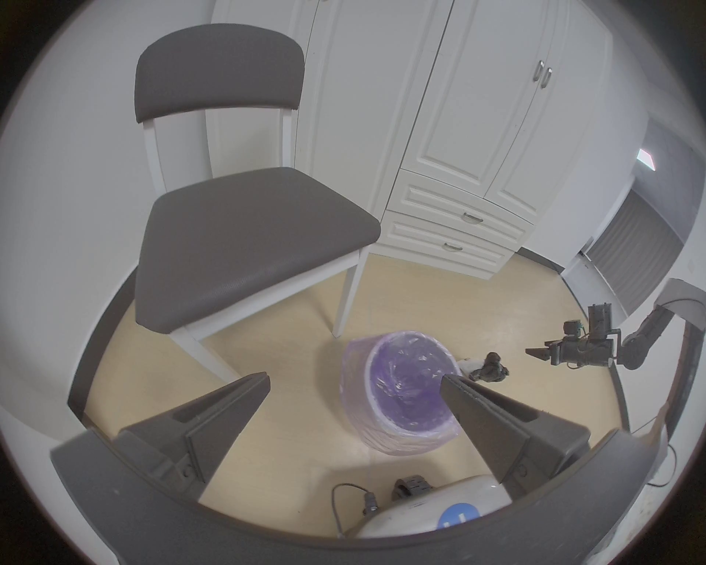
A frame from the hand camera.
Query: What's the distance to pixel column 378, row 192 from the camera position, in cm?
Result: 73.1 cm
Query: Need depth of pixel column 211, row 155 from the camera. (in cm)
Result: 58.9 cm
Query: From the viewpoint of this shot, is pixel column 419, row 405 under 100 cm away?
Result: Yep
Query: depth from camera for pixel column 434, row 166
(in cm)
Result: 62.2 cm
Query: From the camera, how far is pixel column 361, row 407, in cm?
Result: 32.7 cm
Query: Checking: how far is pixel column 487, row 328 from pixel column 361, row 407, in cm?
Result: 80.1 cm
